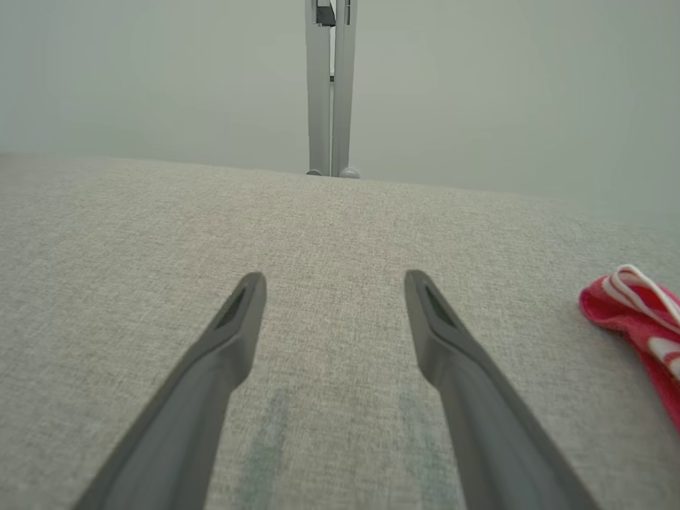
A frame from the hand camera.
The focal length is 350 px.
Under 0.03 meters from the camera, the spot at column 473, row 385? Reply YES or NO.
NO.

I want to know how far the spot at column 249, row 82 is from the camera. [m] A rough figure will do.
About 0.59 meters.

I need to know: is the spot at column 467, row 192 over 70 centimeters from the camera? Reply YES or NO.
NO.

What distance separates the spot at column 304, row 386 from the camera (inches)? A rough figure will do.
About 5 inches.

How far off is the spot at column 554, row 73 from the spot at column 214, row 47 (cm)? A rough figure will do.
About 53 centimeters.

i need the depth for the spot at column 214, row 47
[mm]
About 561 millimeters.

